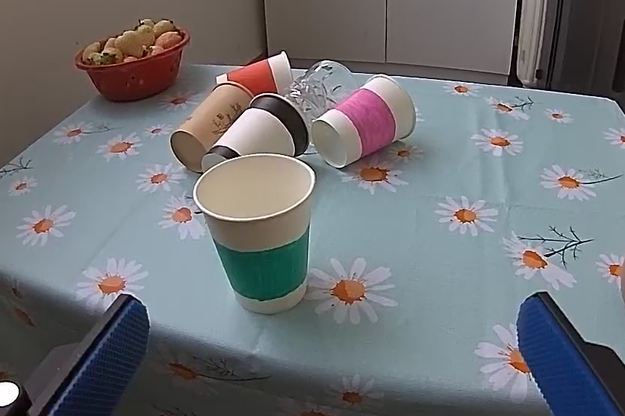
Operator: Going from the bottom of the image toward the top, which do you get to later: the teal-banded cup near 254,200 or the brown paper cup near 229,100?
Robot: the brown paper cup
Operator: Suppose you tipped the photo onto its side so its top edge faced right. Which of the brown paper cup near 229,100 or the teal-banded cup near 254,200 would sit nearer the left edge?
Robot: the teal-banded cup
